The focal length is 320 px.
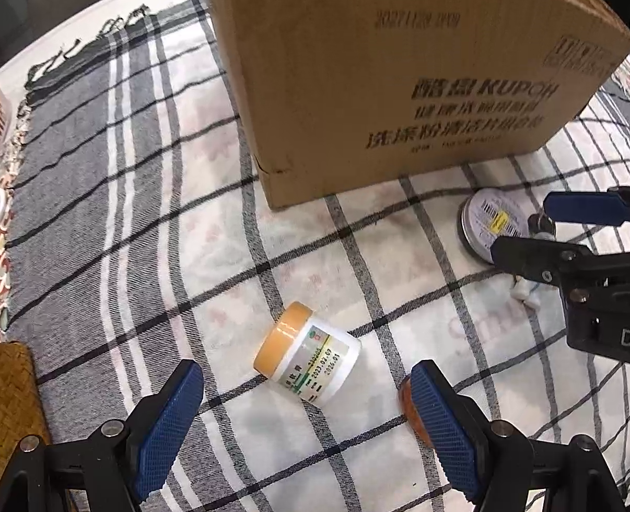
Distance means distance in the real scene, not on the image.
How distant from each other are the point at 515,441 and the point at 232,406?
14.4cm

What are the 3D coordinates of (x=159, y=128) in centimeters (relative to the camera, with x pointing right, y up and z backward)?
(-11.9, 10.1, -21.4)

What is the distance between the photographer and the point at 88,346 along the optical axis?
16.5 cm

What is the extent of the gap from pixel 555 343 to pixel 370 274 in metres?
0.147

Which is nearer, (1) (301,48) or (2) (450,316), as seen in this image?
(1) (301,48)

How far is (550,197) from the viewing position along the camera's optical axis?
5.81 inches

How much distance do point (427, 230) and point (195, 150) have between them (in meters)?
0.165

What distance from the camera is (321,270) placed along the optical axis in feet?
0.604

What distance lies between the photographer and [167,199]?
0.641 ft

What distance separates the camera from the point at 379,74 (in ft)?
0.336

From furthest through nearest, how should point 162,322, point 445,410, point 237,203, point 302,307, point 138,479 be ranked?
1. point 237,203
2. point 162,322
3. point 302,307
4. point 445,410
5. point 138,479

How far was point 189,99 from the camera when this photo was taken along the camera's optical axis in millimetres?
223

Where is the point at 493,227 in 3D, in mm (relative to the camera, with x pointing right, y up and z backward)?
(110, 19, -177)

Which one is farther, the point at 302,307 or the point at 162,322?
the point at 162,322

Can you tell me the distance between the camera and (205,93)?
22.4 centimetres

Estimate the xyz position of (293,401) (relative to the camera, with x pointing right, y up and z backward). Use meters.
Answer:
(-0.011, -0.079, -0.162)

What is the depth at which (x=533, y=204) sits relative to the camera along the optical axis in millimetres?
205

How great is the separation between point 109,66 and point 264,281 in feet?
0.958

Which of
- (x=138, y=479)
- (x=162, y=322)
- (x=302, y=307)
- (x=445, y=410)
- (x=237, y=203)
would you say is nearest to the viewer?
(x=138, y=479)

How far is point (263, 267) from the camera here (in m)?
0.184

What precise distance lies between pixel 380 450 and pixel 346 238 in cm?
12.6

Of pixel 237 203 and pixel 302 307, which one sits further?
pixel 237 203

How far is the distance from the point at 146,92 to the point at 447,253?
272 mm
